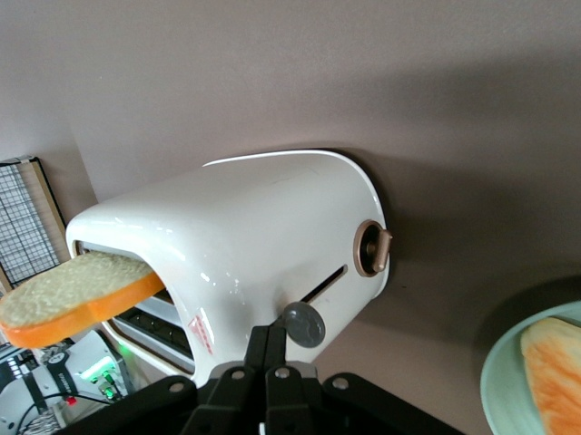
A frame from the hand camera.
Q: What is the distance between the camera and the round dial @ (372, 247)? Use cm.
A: about 23.9 centimeters
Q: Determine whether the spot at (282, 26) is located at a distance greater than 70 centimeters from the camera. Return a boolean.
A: false
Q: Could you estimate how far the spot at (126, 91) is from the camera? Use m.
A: about 0.450 meters
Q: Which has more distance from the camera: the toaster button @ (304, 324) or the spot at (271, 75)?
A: the spot at (271, 75)
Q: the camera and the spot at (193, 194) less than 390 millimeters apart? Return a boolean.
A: true
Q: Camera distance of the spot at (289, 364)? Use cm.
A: about 11.7 centimeters
